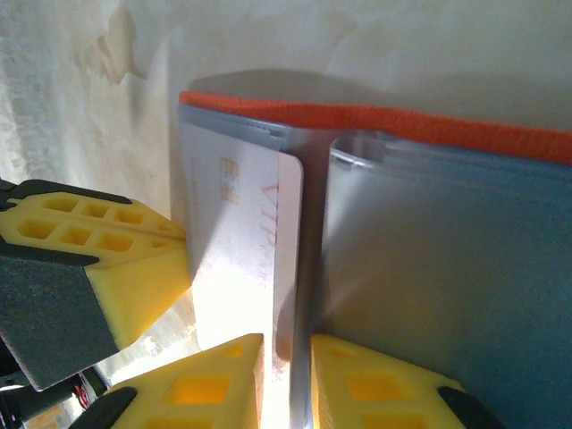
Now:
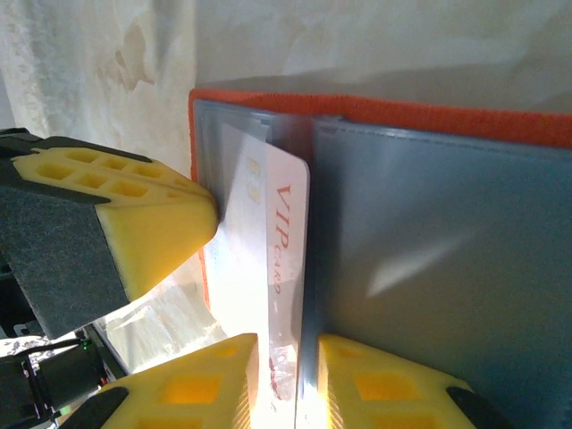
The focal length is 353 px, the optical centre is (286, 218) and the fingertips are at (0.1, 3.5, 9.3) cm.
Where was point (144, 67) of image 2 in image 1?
[133, 58]
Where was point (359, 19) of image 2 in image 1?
[438, 18]
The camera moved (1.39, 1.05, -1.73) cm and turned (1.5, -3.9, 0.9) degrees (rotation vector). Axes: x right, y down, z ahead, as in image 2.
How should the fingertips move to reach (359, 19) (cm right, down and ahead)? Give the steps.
Match in image 1: (438, 18)
Lens distortion: small
Without the rotation = (438, 18) rotated by (-1.5, 3.9, -0.9) degrees = (462, 21)
Parallax in x = 462 - 359 = 103 px
Pixels from centre = 462 - 286 = 176 px
Depth = (focal length · move right - pixels from centre · move ahead) / parallax = (353 · 1.39 - 176 · (-1.73)) / 103 = (490.67 - (-304.48)) / 103 = 795.15 / 103 = 7.7 cm
Right of the camera = (x - centre x) · depth / focal length = (359 - 286) · 7.7 / 353 = 1.6 cm
Down from the camera = (y - centre y) · depth / focal length = (19 - 218) · 7.7 / 353 = -4.3 cm
From the fingertips = (right, down, depth) - fingertips = (1.6, -4.3, 7.7) - (0.1, 3.5, 9.3) = (1.5, -7.8, -1.6) cm
Between the fingers? no
